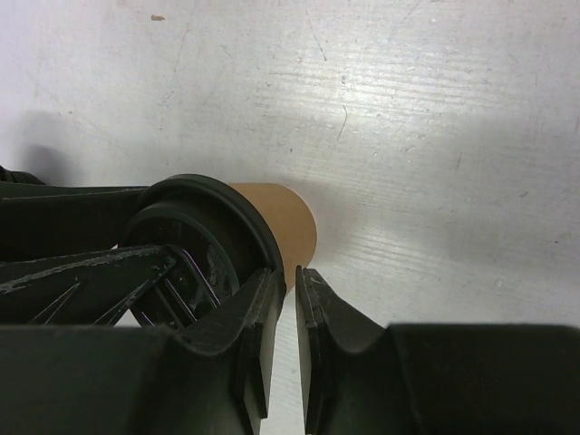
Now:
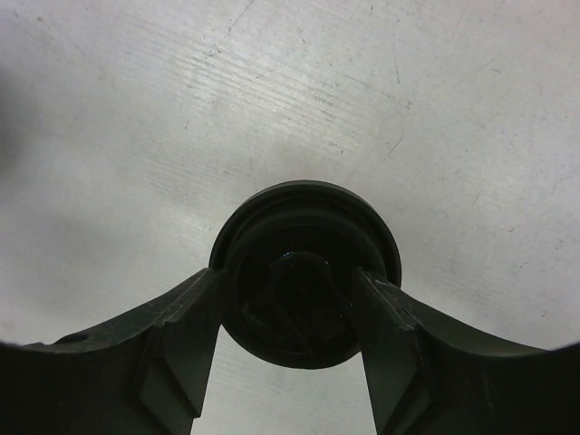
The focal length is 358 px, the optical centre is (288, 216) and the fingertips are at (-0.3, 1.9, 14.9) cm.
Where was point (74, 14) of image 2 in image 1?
[86, 101]
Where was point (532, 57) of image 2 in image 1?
out of view
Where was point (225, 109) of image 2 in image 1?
[188, 140]
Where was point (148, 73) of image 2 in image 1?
[134, 128]
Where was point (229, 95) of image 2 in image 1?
[188, 126]
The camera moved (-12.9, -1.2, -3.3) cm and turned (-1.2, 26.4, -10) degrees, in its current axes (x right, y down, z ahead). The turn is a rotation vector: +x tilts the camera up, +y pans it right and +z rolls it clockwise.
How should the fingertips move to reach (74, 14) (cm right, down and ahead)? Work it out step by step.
Same point in image 1: (86, 101)
Lens distortion: small
With the camera's turn undone = (86, 101) rotated by (1.2, -26.4, 10) degrees = (-197, -41)
Disparity in x = -197 - 74 = -271 px
Pixels from centre = -197 - 288 = -485 px
Depth = (focal length × move right - pixels from centre × move ahead) / disparity = (358 × (-12.9) - (-485) × (-3.3)) / (-271) = (-4618.2 - 1600.5) / (-271) = -6218.7 / (-271) = 22.9 cm
Right of the camera ≈ -13.8 cm
Down from the camera ≈ -13.0 cm
From the fingertips = (right, down, depth) - fingertips = (-13.8, -13.0, 22.9) - (-0.3, 1.9, 14.9) = (-13.5, -14.9, 8.0) cm
Between the fingers? no
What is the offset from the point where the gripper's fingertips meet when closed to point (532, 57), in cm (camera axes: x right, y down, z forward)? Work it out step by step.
Same point in image 1: out of view, so can't triangulate
Depth by eye ≈ 22.8 cm
Right of the camera ≈ 15.8 cm
Down from the camera ≈ -10.3 cm
From the fingertips = (right, down, depth) - fingertips = (15.8, -10.3, 22.8) - (-0.3, 1.9, 14.9) = (16.1, -12.2, 7.9) cm
Between the fingers? no
